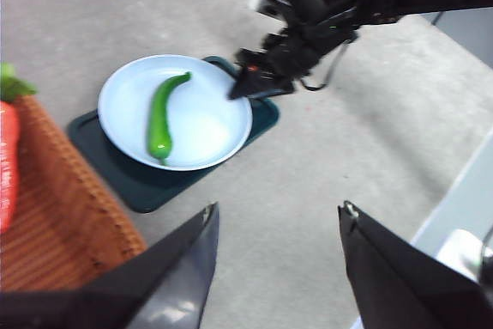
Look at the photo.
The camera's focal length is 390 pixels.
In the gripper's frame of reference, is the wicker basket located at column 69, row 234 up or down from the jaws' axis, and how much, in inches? down: 6.9 inches
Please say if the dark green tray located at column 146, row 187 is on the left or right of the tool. left
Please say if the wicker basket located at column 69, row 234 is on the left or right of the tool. left
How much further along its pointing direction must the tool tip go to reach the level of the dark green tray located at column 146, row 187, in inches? approx. 12.2 inches
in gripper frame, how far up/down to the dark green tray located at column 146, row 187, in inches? down: 6.1 inches
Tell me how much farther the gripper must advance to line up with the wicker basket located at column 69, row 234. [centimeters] approx. 24.5 centimeters
